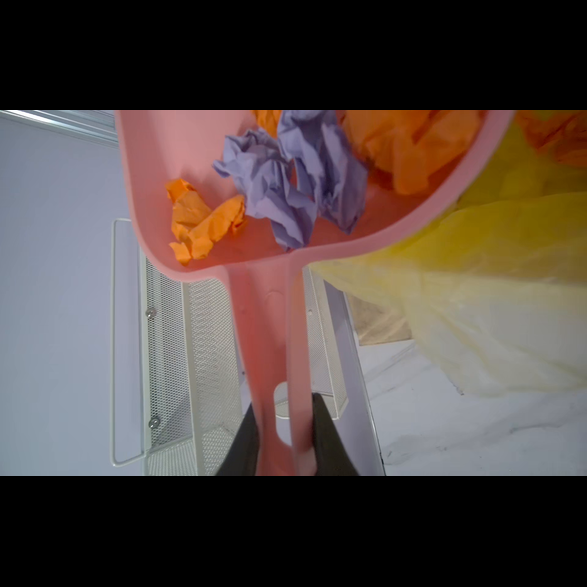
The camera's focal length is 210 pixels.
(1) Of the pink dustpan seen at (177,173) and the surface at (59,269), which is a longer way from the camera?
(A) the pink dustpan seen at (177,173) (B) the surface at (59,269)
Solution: B
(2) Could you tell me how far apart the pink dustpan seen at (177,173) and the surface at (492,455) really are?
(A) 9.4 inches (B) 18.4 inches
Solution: B
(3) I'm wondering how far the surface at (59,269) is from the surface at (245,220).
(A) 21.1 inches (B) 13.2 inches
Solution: B
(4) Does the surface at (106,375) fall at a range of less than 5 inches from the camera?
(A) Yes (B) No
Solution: B
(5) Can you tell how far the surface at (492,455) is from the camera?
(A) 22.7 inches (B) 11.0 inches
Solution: B
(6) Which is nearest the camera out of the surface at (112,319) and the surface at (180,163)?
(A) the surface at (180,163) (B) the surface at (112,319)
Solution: A
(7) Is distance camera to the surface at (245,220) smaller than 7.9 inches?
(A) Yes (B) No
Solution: A
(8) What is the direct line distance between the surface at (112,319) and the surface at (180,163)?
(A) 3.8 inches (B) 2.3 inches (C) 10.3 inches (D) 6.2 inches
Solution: C
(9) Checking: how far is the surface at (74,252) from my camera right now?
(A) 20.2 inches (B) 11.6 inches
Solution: B
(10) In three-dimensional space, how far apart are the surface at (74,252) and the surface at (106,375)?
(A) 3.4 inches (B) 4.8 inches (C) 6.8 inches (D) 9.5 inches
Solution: C
